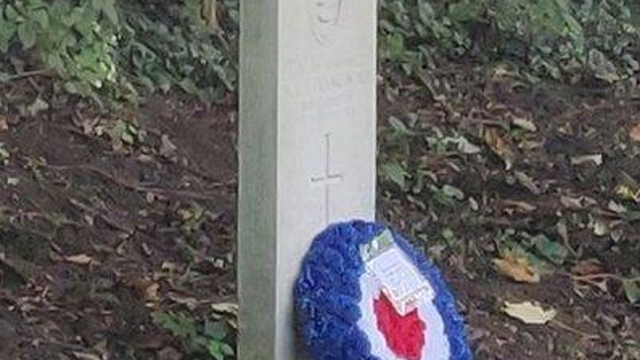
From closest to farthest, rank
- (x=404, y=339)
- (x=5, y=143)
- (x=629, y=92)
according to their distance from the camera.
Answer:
(x=404, y=339) < (x=5, y=143) < (x=629, y=92)

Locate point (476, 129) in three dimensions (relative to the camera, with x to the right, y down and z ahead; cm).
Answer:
(61, -20, 913)

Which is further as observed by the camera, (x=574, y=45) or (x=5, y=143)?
(x=574, y=45)

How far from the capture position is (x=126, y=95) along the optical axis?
880 centimetres

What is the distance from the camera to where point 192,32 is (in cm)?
939

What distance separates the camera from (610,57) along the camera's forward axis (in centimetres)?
1022

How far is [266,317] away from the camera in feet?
20.6

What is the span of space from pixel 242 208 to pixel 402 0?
13.2 ft

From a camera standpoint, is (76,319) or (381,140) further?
(381,140)

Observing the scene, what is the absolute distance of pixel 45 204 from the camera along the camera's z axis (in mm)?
7742

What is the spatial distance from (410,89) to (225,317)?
2.86 metres

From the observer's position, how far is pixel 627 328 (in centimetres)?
760

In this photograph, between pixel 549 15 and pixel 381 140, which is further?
pixel 549 15

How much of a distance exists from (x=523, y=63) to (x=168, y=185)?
238 centimetres

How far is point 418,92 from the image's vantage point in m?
9.50

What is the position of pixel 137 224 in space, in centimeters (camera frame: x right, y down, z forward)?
(-62, 15, 778)

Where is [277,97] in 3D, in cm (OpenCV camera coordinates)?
(-11, -22, 620)

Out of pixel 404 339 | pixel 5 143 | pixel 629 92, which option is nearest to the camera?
pixel 404 339

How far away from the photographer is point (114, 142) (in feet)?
27.4

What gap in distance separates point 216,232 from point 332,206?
4.52 ft

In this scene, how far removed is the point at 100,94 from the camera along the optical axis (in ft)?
28.7

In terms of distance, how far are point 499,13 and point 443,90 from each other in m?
0.81

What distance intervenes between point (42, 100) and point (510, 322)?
209 cm
